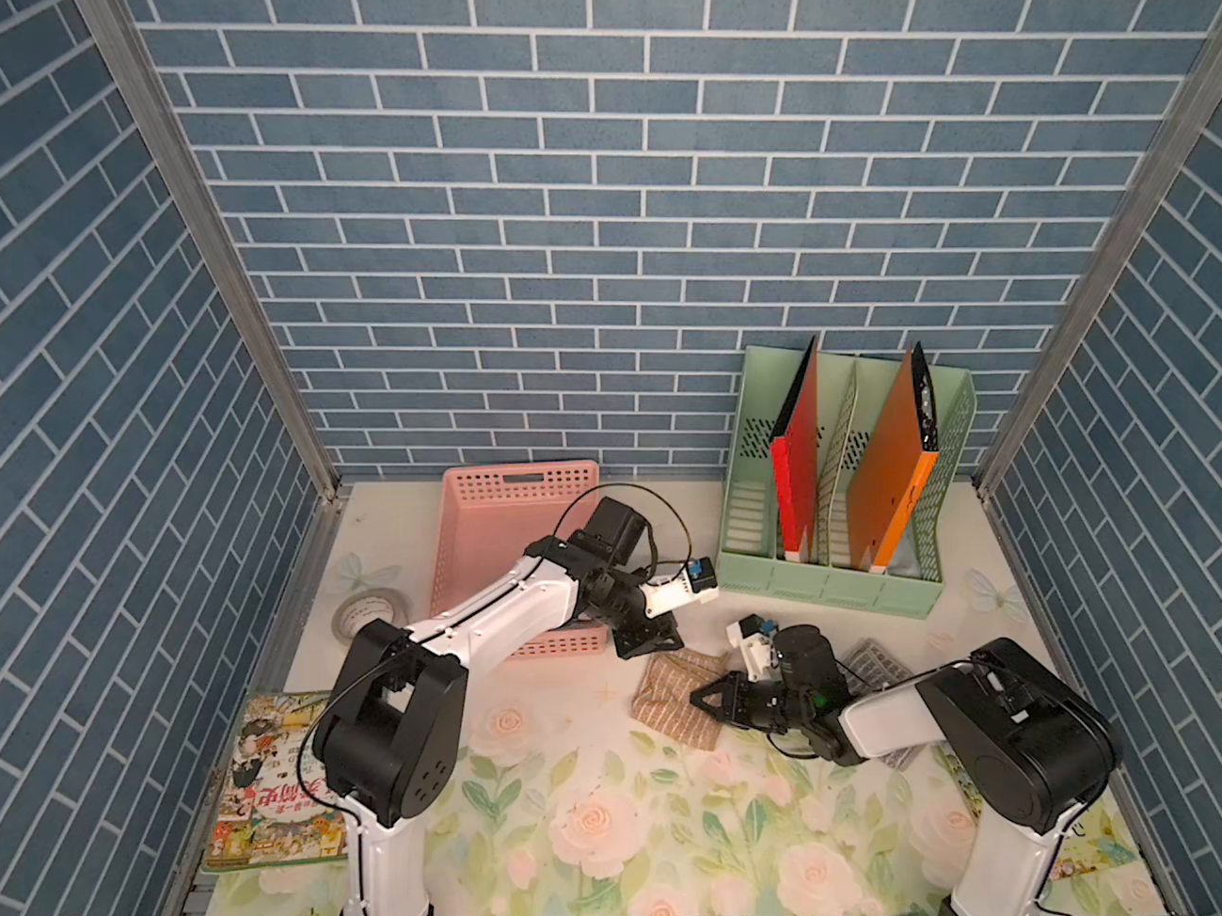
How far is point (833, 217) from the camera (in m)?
0.907
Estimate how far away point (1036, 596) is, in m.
1.141
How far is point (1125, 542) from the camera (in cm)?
93.3
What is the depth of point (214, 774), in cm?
93.5
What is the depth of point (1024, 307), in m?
1.015
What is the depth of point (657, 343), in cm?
105.7
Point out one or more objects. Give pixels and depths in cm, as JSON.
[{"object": "orange folder", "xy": [889, 476], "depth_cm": 88.1}, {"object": "red folder", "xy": [794, 438], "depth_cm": 88.8}, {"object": "green file organizer rack", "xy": [851, 392], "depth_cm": 105.1}]
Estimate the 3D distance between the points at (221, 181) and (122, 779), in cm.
72.6
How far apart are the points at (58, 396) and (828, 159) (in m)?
0.883
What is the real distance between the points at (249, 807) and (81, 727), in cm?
22.6
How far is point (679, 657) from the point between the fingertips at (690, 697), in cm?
6.1
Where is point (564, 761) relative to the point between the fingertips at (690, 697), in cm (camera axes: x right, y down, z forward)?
-16.9, 7.3, -4.9
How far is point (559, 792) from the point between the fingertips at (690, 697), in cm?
21.6
